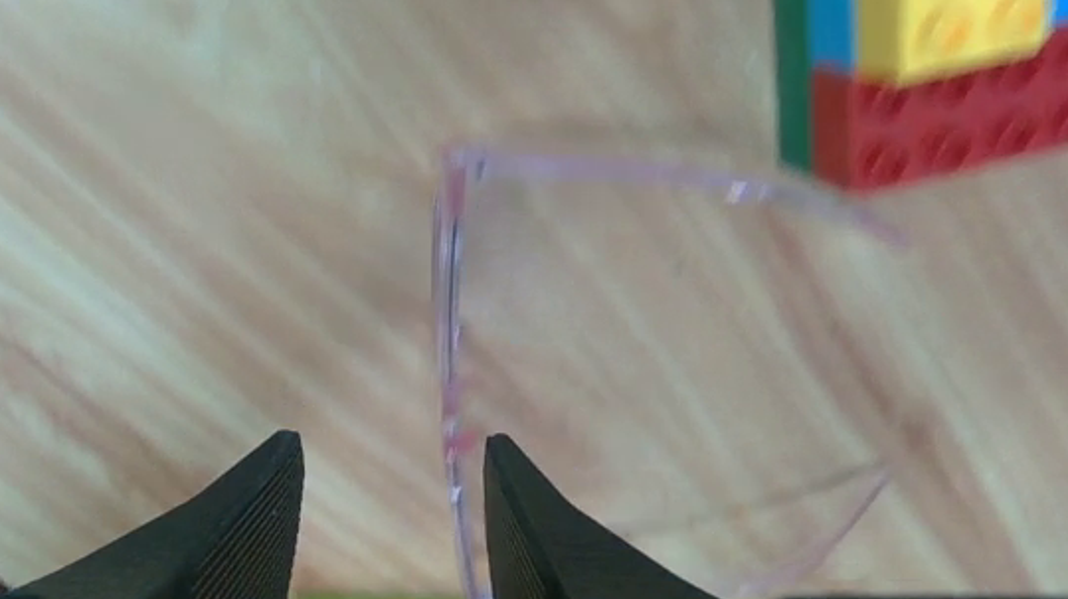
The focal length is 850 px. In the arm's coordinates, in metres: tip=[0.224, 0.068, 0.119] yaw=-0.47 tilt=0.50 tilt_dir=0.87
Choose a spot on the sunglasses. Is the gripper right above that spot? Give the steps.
Sunglasses: pixel (453, 307)
Where the gripper would land: (359, 274)
Gap right in the picture ≈ 0.028 m
Gap up in the picture ≈ -0.011 m
Picture right, in the arm's axes = (cos(yaw), sin(yaw)) = (cos(-0.47), sin(-0.47)) = (0.892, -0.453)
Picture up, in the arm's axes = (-sin(yaw), cos(yaw)) = (0.453, 0.892)
Move = gap right * picture right + gap up * picture up = 0.028 * (0.892, -0.453) + (-0.011) * (0.453, 0.892) = (0.020, -0.022) m
Goal = tip + move = (0.224, 0.068) + (0.020, -0.022) = (0.244, 0.046) m
Distance to move = sqrt(0.020^2 + (-0.022)^2) = 0.030 m
Lined up (within 0.02 m)? 0.030 >= 0.02, so no
